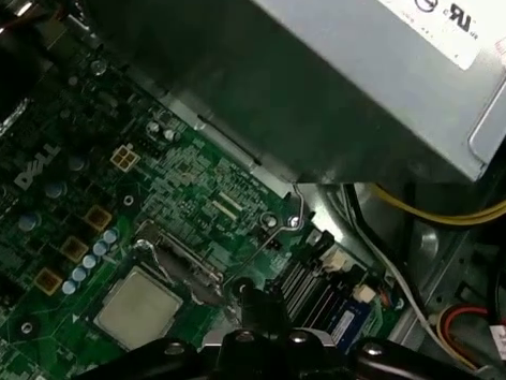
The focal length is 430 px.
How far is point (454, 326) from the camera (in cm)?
21.1
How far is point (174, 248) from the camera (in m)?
0.216
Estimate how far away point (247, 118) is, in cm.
17.7
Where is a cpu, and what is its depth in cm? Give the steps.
Position in the image: (139, 307)
Edge pixels: (116, 339), (161, 283)
Size in pixels = sqrt((161 - 116)^2 + (339 - 283)^2) = 72 px
Real size ≈ 3.4 cm
Distance = focal length * real size / size in pixels = 430 * 3.4 / 72 = 20.3 cm
